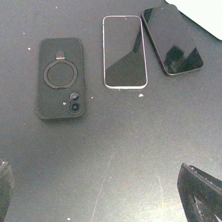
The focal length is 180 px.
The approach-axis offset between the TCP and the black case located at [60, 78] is 8.5 inches.
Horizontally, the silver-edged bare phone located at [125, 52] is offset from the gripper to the right.
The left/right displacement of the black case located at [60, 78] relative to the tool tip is 2.3 inches to the left.
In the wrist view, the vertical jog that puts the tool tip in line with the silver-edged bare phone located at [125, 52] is 1.1 inches up.
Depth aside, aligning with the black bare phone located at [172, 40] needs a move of 5.4 inches to the right and 1.8 inches up.
